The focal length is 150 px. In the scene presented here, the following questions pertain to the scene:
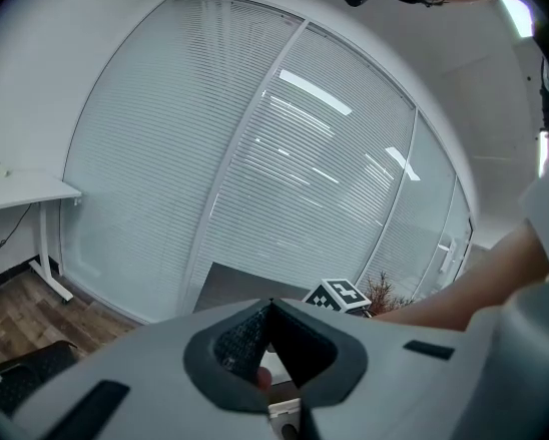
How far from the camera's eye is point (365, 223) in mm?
927

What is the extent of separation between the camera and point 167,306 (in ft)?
2.475

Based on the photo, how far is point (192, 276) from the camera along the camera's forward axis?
753 mm

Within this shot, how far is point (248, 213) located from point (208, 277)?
361 millimetres

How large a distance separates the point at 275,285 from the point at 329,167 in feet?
2.269

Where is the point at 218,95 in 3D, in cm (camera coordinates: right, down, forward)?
(-27.6, -63.7, 62.6)

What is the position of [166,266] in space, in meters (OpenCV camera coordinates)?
(-0.608, 0.256, 0.721)

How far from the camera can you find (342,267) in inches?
37.53

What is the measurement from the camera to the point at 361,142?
0.818 meters

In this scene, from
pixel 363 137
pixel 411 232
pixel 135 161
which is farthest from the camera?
pixel 411 232

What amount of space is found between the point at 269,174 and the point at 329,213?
15.91 inches

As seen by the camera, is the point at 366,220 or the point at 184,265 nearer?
the point at 184,265

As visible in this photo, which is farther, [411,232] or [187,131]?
[411,232]

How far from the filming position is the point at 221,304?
429 millimetres

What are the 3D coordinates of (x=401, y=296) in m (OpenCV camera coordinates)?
(1.385, 0.807, 1.255)

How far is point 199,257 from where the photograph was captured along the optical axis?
745mm

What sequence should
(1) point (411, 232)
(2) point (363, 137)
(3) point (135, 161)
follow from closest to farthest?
(3) point (135, 161) → (2) point (363, 137) → (1) point (411, 232)

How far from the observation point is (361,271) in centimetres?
100.2

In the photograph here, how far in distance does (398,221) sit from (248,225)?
3.687 feet

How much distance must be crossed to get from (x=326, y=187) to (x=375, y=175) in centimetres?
39.3

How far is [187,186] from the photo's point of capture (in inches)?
26.90

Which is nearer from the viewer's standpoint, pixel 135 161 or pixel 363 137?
pixel 135 161

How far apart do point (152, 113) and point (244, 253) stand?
35.62 inches
